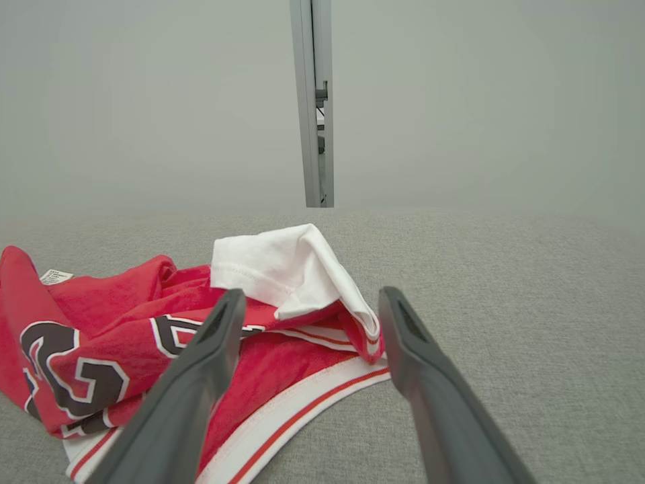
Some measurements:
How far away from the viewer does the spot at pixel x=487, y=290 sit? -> I'd say 270 mm.
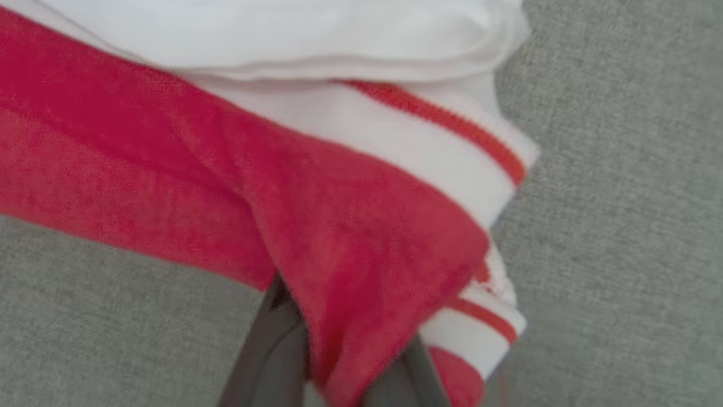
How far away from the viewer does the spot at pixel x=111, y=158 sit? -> I'd say 107 mm.
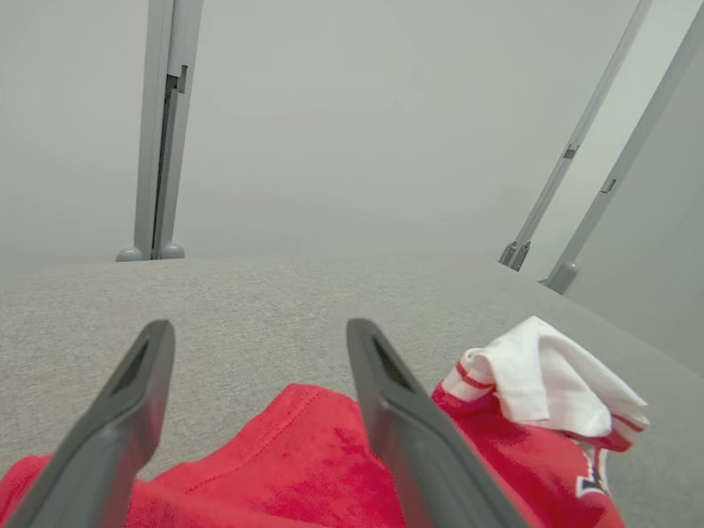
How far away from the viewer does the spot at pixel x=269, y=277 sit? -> I'd say 356 mm.
